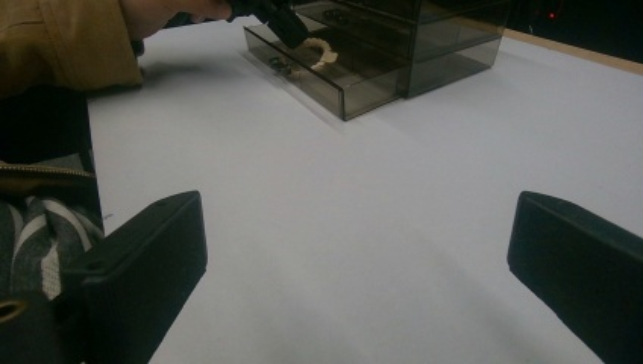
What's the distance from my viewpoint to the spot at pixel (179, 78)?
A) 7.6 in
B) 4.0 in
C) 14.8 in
C)
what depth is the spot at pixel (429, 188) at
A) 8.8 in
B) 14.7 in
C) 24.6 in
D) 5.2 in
A)
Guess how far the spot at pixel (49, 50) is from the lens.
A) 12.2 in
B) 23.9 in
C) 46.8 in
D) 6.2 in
A)
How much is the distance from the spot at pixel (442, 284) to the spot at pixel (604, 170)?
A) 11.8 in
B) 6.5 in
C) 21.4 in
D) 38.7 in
B)
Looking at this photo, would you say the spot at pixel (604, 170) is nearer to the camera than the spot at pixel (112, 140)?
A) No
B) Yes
B)
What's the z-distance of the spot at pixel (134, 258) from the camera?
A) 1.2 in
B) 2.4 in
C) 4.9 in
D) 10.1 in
B)
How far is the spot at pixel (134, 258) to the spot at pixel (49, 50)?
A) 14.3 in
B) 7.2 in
A)
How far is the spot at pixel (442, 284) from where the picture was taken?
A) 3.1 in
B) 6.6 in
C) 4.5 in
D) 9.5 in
B)
